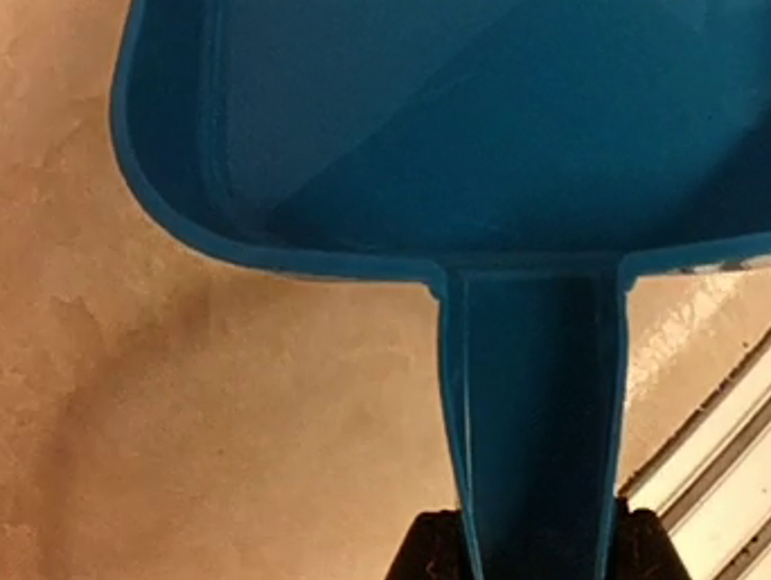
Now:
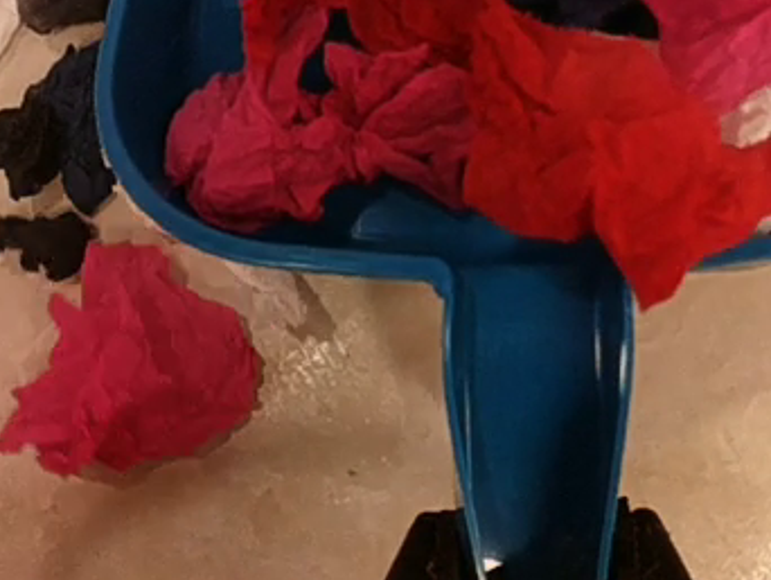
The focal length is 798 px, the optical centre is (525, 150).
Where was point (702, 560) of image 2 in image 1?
hidden
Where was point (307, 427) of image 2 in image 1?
hidden
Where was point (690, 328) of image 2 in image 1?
out of view
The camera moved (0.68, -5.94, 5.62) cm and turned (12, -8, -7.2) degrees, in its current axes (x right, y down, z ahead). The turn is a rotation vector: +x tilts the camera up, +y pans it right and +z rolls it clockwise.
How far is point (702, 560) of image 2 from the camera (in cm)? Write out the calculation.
Match in image 1: hidden, so can't triangulate
Estimated depth ≈ 17.3 cm
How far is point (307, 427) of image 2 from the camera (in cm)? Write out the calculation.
Match in image 1: hidden, so can't triangulate
Estimated depth ≈ 18.0 cm
